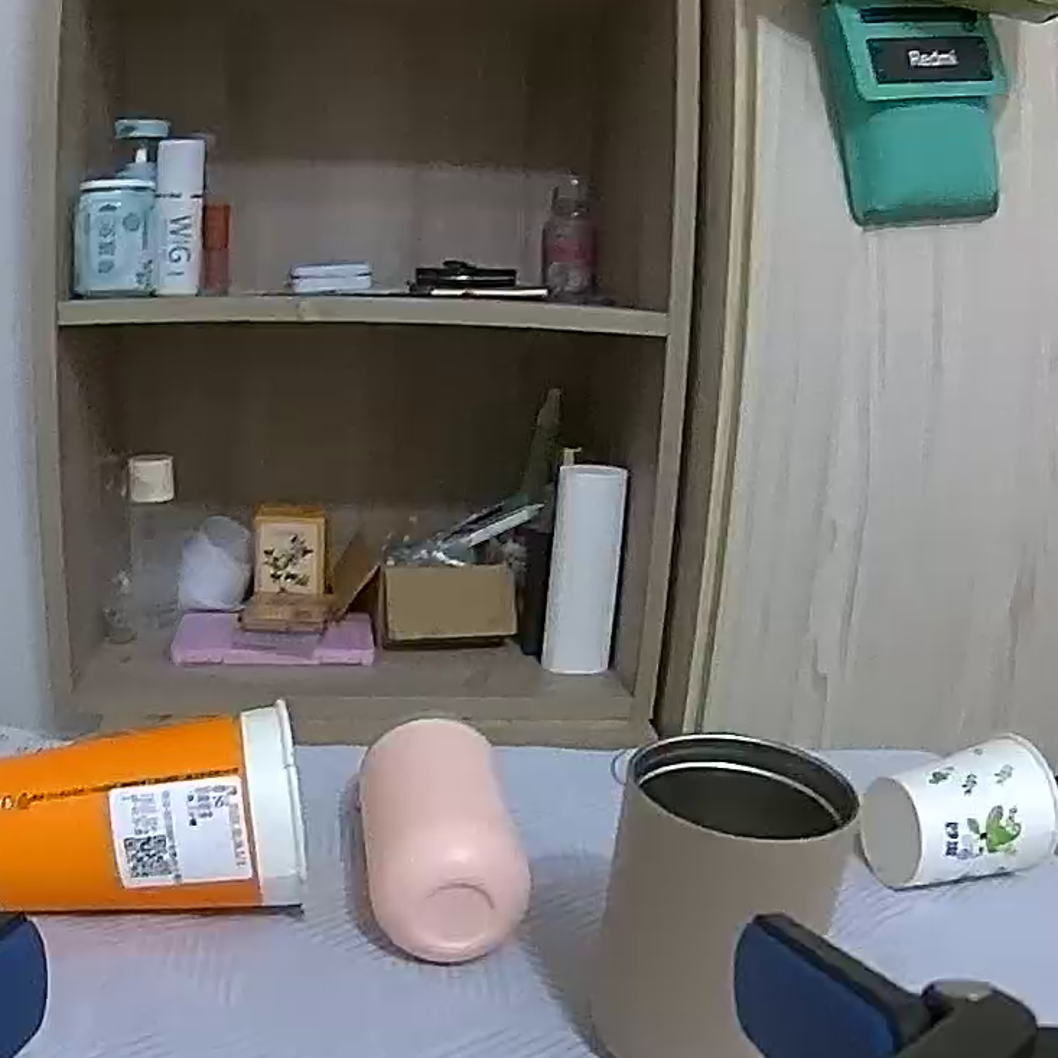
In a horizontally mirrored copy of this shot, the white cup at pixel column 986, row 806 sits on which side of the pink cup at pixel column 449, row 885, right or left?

left

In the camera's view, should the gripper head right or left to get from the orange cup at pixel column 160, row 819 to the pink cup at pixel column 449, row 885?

right

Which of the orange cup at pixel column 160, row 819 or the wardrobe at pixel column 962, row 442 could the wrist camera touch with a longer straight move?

the wardrobe

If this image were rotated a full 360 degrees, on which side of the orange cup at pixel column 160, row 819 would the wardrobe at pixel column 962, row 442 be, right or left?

right

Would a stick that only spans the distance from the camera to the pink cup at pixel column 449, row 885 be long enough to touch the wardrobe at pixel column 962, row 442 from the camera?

no

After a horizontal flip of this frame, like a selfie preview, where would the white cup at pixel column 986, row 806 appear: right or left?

left

